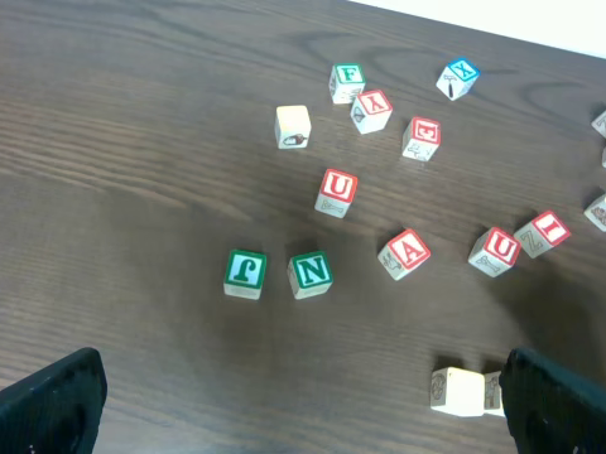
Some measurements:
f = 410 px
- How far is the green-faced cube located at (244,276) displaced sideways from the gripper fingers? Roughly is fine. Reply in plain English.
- Seen from the wrist camera, the green-faced cube located at (244,276) is offset from the fingertips by 44 mm left.
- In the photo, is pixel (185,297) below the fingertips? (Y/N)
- N.
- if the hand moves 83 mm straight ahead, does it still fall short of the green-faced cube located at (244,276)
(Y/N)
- Y
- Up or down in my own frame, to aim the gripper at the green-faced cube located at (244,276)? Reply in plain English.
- In gripper coordinates, the vertical direction toward the green-faced cube located at (244,276) is down.
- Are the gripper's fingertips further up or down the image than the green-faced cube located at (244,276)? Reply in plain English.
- In the image, the gripper's fingertips appear further down.
